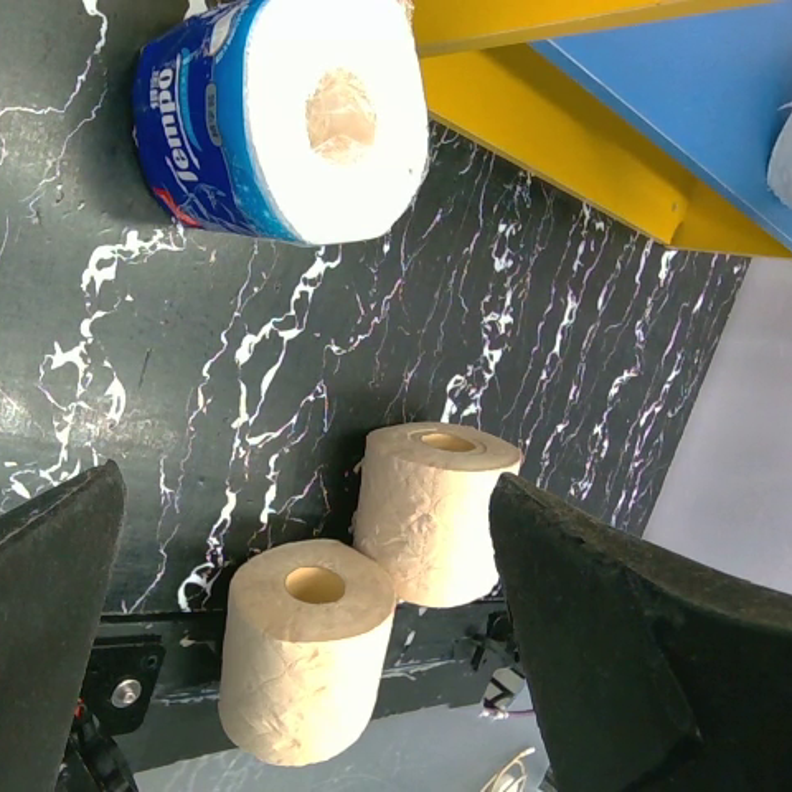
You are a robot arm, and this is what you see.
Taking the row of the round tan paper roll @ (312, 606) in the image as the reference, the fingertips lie above it.
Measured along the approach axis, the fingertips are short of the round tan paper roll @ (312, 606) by 8 cm.
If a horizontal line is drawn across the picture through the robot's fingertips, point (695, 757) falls below it.
